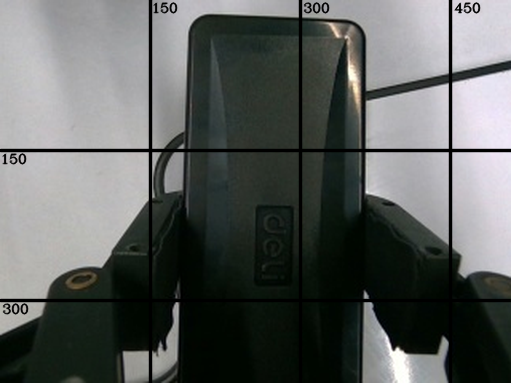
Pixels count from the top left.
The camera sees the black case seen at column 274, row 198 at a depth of 0.080 meters.
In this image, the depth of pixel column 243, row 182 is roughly 0.080 meters.
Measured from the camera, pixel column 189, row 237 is 0.079 meters away.
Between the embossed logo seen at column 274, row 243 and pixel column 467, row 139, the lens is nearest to the embossed logo seen at column 274, row 243.
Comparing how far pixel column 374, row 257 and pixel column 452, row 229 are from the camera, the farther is pixel column 452, row 229.
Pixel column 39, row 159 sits 0.117 meters from the camera.
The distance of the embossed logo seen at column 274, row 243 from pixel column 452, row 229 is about 0.083 meters.
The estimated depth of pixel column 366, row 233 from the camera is 0.082 meters.
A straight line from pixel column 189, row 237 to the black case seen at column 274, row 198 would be 0.021 meters long.
